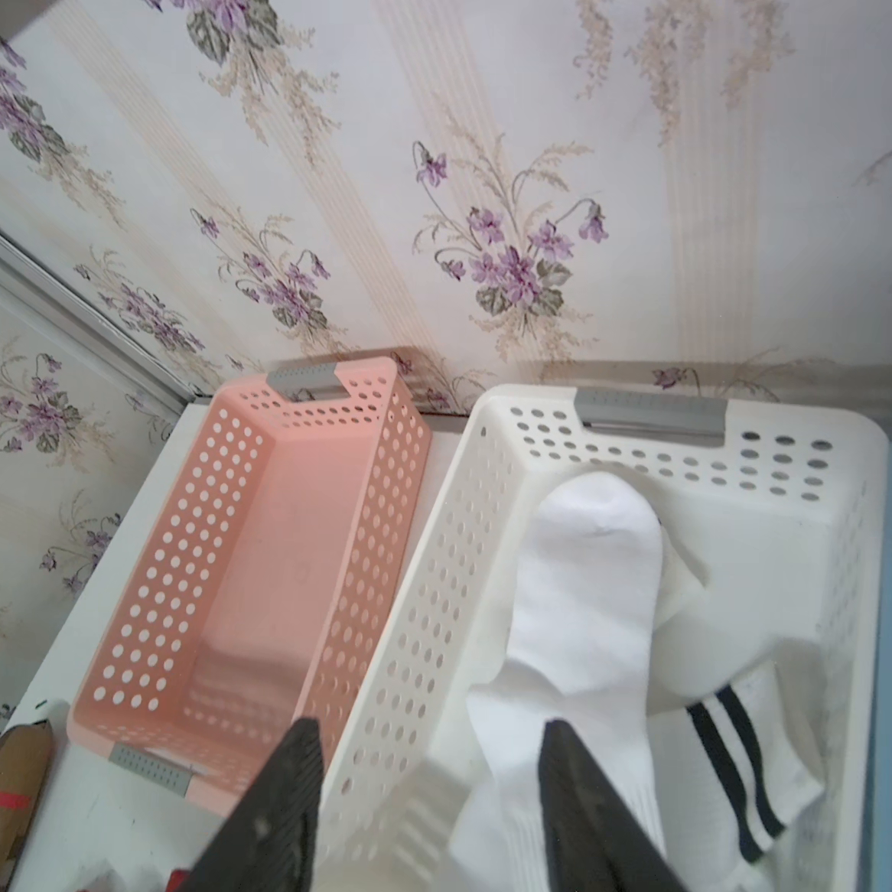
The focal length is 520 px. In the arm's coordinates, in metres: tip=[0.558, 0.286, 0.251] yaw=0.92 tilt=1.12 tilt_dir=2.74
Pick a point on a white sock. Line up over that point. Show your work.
White sock: pixel (577, 667)
Going straight down, the gripper lands at: (624, 807)
Error right in the image ≈ -0.005 m
Error up in the image ≈ 0.056 m
Image right, in the arm's axes = (cos(yaw), sin(yaw)) = (cos(0.92), sin(0.92)) = (0.606, 0.796)
Image up, in the arm's axes = (-sin(yaw), cos(yaw)) = (-0.796, 0.606)
Move = error right × image right + error up × image up = -0.005 × (0.606, 0.796) + 0.056 × (-0.796, 0.606) = (-0.048, 0.030) m
New position = tip + move = (0.558, 0.286) + (-0.048, 0.030) = (0.510, 0.316) m
Length of the move = √((-0.048)² + 0.030²) = 0.057 m
Lined up already (within 0.02 m)? 0.057 ≥ 0.02, so no
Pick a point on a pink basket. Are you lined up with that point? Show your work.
Pink basket: pixel (245, 629)
Going straight down, the gripper lands at: (624, 807)
Error right in the image ≈ -0.292 m
Error up in the image ≈ 0.124 m
Image right, in the arm's axes = (cos(yaw), sin(yaw)) = (cos(0.92), sin(0.92)) = (0.606, 0.796)
Image up, in the arm's axes = (-sin(yaw), cos(yaw)) = (-0.796, 0.606)
Move = error right × image right + error up × image up = -0.292 × (0.606, 0.796) + 0.124 × (-0.796, 0.606) = (-0.276, -0.157) m
New position = tip + move = (0.558, 0.286) + (-0.276, -0.157) = (0.282, 0.129) m
Length of the move = √((-0.276)² + (-0.157)²) = 0.318 m
Lined up (within 0.02 m)? 0.318 ≥ 0.02, so no
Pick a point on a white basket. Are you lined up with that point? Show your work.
White basket: pixel (770, 505)
Going straight down, the gripper lands at: (624, 807)
Error right in the image ≈ 0.112 m
Error up in the image ≈ 0.139 m
Image right, in the arm's axes = (cos(yaw), sin(yaw)) = (cos(0.92), sin(0.92)) = (0.606, 0.796)
Image up, in the arm's axes = (-sin(yaw), cos(yaw)) = (-0.796, 0.606)
Move = error right × image right + error up × image up = 0.112 × (0.606, 0.796) + 0.139 × (-0.796, 0.606) = (-0.043, 0.173) m
New position = tip + move = (0.558, 0.286) + (-0.043, 0.173) = (0.515, 0.459) m
Length of the move = √((-0.043)² + 0.173²) = 0.178 m
Lined up (within 0.02 m)? 0.178 ≥ 0.02, so no
